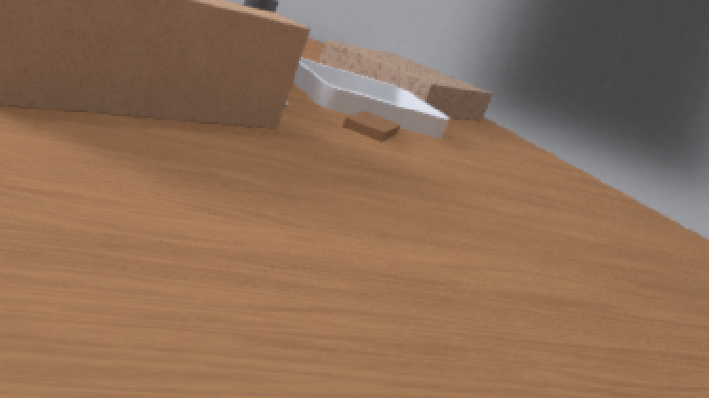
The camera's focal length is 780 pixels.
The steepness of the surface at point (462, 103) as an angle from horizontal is 90 deg.
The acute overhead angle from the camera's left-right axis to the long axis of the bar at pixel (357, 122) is 74 deg.
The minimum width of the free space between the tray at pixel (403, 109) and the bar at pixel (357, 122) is 0.5 cm.
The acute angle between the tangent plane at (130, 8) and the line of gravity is 0 deg.
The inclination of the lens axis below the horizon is 16 deg.
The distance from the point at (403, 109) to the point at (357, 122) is 9.2 cm.
